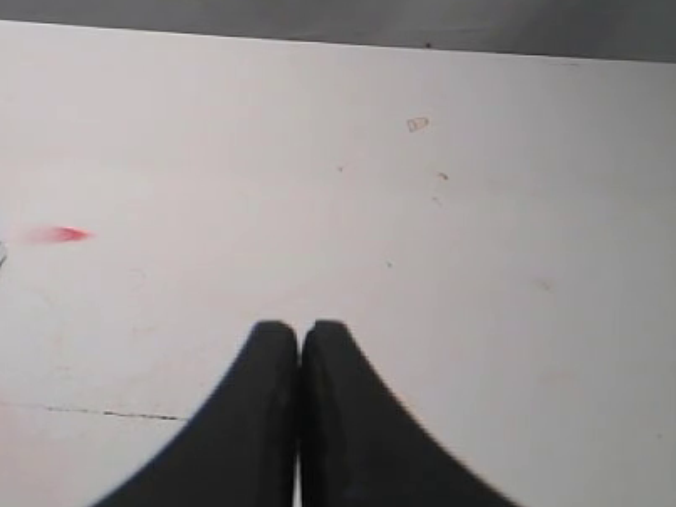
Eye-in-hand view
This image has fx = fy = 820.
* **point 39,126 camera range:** 52 cm.
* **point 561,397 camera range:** 37 cm.
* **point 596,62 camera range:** 66 cm.
